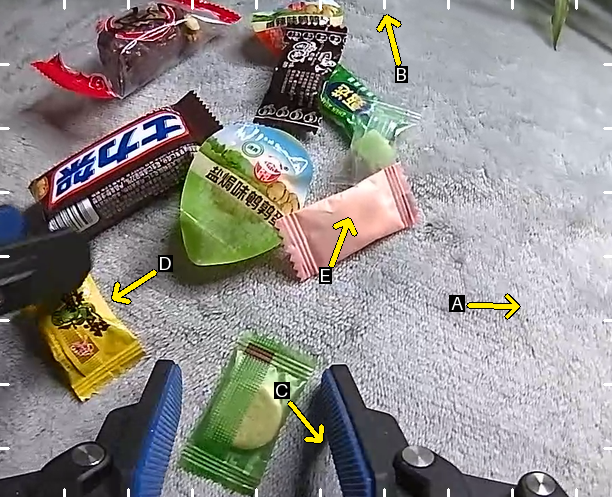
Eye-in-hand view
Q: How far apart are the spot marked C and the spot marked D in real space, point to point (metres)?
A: About 0.083 m
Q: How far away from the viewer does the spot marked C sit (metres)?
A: About 0.120 m
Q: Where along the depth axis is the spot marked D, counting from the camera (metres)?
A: About 0.135 m
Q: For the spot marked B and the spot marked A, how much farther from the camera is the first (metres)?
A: About 0.066 m
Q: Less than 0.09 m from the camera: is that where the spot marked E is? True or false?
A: False
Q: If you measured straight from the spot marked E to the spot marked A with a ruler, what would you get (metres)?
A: About 0.069 m
